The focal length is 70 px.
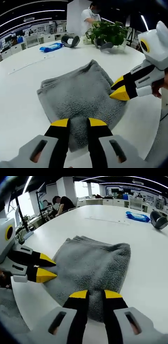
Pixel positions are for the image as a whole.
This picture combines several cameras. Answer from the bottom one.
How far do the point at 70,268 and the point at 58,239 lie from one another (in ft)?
0.656

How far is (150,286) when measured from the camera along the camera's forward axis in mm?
108

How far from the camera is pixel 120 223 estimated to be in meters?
0.317

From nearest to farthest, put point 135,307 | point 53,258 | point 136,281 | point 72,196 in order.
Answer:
point 135,307, point 136,281, point 53,258, point 72,196

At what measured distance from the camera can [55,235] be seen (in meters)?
0.340

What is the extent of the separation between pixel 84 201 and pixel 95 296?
3393 mm

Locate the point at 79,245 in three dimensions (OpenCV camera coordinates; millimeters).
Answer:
(-11, -36, 186)

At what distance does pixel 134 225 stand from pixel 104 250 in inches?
11.75

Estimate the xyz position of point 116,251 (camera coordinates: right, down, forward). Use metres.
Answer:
(0.062, -0.017, 0.131)

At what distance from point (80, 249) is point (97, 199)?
3.093 metres

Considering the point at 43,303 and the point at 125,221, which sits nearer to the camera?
the point at 43,303

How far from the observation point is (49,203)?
199.0cm

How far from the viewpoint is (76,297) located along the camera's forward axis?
86 millimetres

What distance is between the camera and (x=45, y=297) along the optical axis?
14.5 centimetres

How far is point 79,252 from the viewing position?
17.0 cm

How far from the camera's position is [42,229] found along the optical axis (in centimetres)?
50.0

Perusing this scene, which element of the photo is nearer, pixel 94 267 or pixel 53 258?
pixel 94 267
